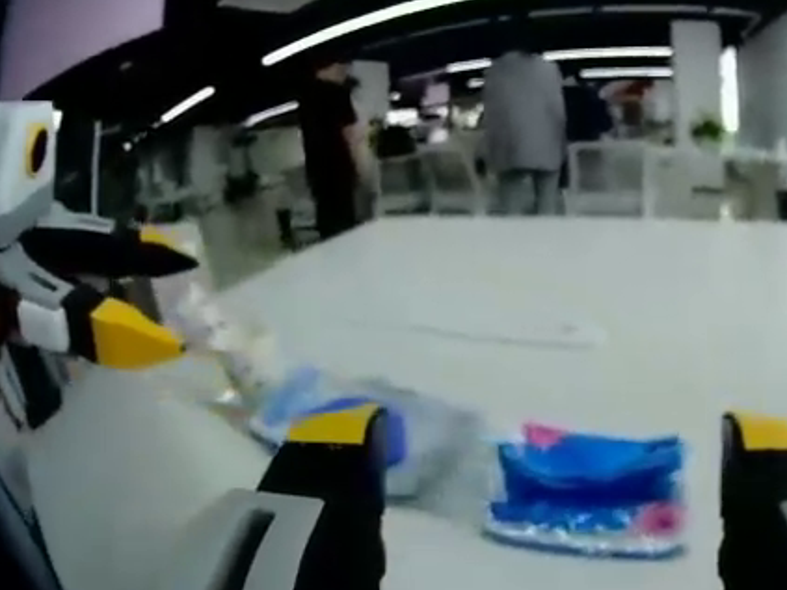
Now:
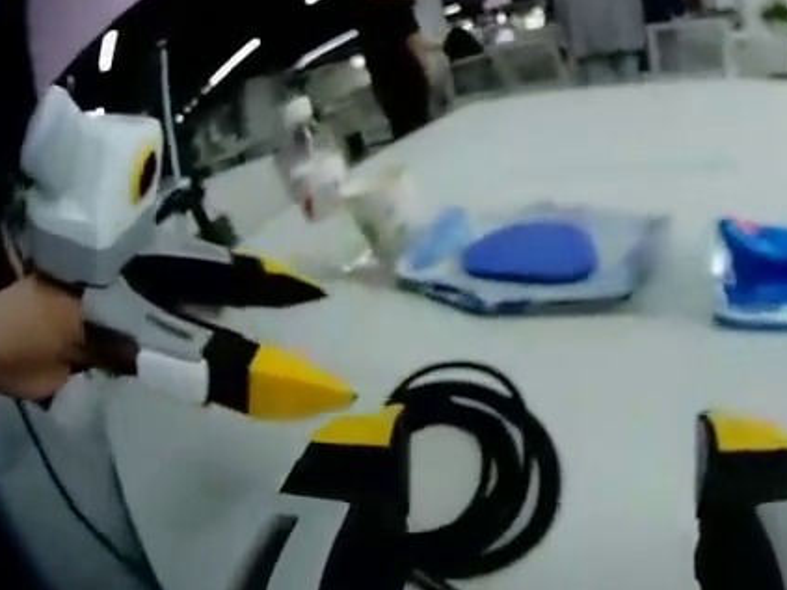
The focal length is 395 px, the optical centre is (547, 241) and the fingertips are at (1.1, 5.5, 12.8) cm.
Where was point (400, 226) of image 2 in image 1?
[258, 381]
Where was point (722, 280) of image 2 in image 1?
[493, 498]
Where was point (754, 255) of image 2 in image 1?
[527, 478]
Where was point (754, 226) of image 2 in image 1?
[553, 433]
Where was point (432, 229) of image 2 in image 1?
[286, 388]
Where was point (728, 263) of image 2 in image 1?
[501, 482]
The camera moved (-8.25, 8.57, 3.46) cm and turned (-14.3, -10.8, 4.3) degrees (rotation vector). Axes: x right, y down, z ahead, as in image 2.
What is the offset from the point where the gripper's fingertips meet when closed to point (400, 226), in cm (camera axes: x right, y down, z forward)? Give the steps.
Match in image 1: (258, 381)
Lens distortion: too large to triangulate
Estimated depth ≈ 32.7 cm
Right of the camera ≈ -12.7 cm
Down from the camera ≈ -1.4 cm
From the fingertips = (right, down, depth) - fingertips = (-12.7, -1.4, 32.7) - (1.1, 5.5, 12.8) = (-13.8, -6.9, 19.9) cm
Is that point where the fingertips would close? no
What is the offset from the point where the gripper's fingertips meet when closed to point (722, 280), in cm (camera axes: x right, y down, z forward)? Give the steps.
Match in image 1: (493, 498)
Lens distortion: too large to triangulate
Estimated depth ≈ 21.6 cm
Right of the camera ≈ 10.4 cm
Down from the camera ≈ 2.3 cm
From the fingertips = (right, down, depth) - fingertips = (10.4, 2.3, 21.6) - (1.1, 5.5, 12.8) = (9.3, -3.2, 8.8) cm
Is that point where the fingertips would close? no
